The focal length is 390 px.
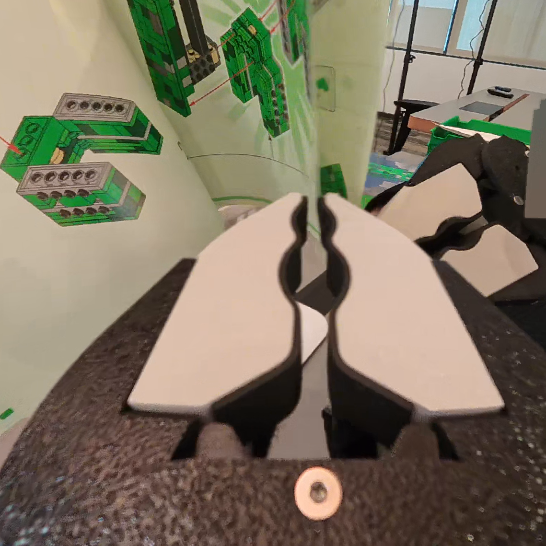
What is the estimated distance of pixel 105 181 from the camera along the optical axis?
0.541ft

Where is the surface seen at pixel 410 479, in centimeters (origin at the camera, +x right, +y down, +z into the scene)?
(1.8, 2.7, 5.3)

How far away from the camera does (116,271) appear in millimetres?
174

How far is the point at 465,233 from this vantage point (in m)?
0.182

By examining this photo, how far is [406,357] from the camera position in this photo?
0.072 metres

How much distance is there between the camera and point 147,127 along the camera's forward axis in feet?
0.561

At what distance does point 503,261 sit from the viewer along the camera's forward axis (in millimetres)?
164

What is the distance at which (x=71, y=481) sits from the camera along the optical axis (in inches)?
2.42

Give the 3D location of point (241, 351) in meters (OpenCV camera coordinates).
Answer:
(-0.005, 0.014, 0.076)

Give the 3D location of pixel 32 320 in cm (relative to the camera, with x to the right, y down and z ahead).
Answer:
(-9.2, 1.6, 16.5)

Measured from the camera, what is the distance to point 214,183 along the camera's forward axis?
20.2 centimetres

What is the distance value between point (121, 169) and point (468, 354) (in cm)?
15.1

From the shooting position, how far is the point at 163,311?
86 mm
